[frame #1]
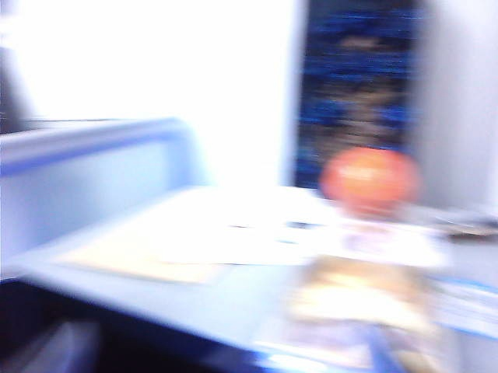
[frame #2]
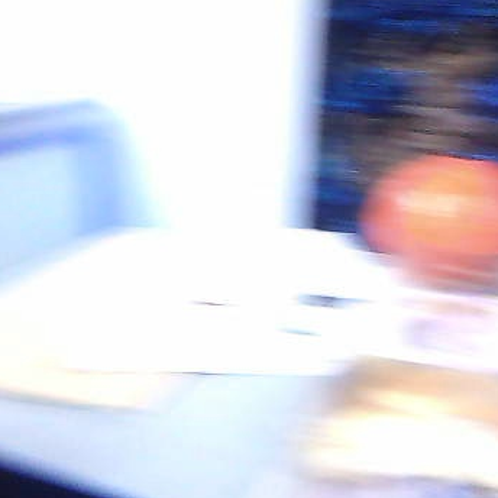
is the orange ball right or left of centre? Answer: right
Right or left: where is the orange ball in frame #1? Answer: right
